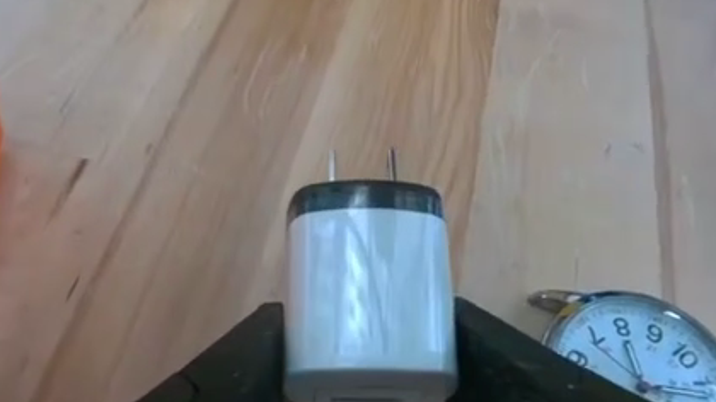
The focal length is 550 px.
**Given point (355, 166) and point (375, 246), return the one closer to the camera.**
Point (375, 246)

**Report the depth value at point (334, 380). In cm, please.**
8.5 cm

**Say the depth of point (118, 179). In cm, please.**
13.0 cm

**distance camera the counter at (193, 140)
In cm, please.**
13.8 cm

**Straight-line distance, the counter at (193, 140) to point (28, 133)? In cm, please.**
4.2 cm

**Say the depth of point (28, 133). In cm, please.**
13.5 cm

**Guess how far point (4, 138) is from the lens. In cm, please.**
13.3 cm

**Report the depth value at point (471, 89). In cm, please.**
15.6 cm

